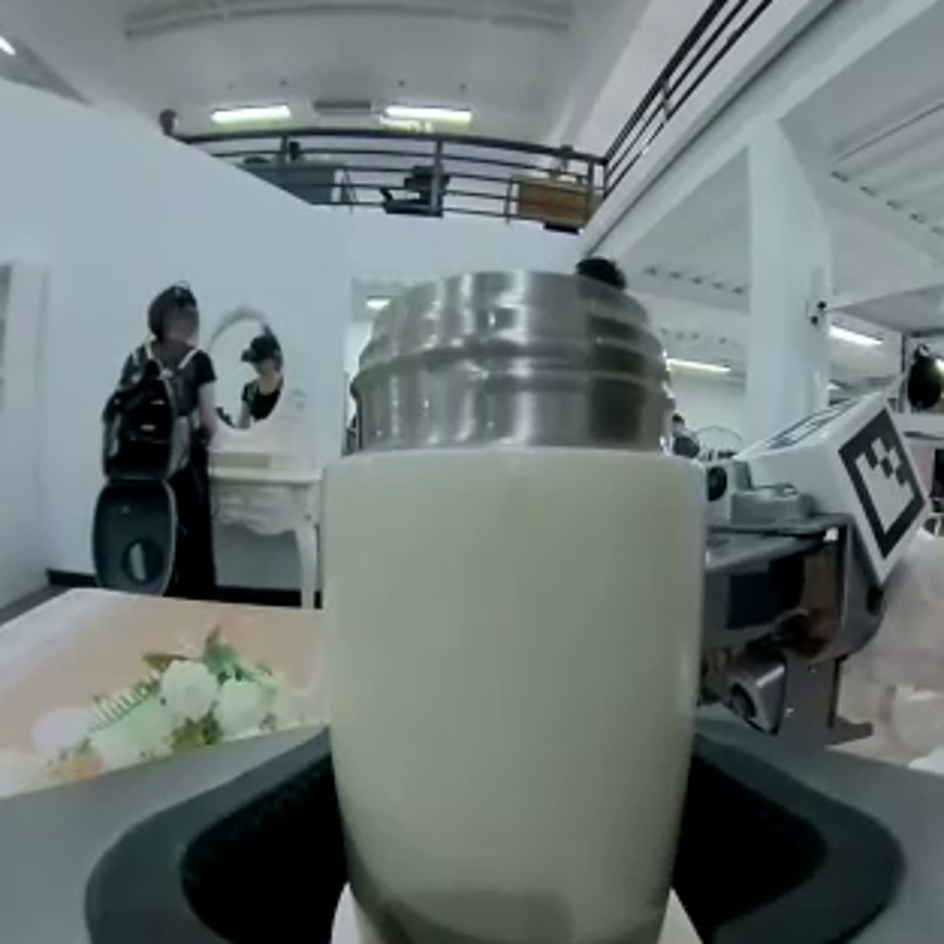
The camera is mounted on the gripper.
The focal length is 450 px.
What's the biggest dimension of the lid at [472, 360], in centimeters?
6.0 cm.
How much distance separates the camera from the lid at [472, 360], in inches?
3.2 in.
